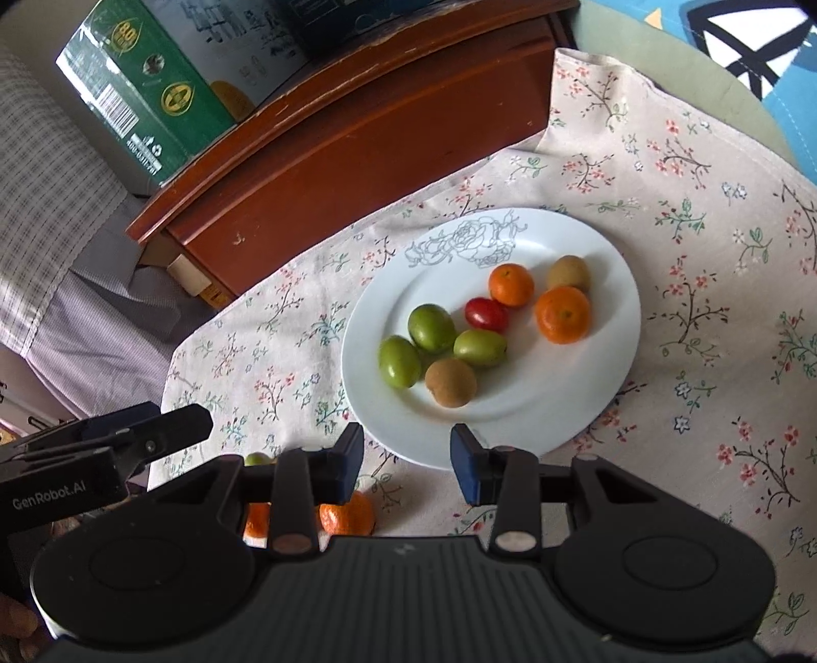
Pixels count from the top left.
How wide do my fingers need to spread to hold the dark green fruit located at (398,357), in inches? 1.0 in
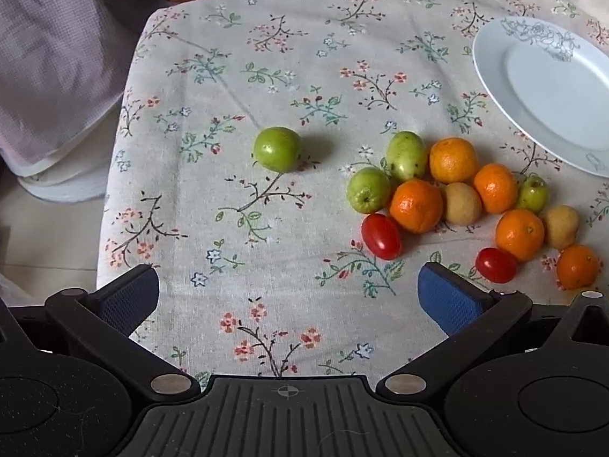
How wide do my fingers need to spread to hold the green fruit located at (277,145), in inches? 1.1 in
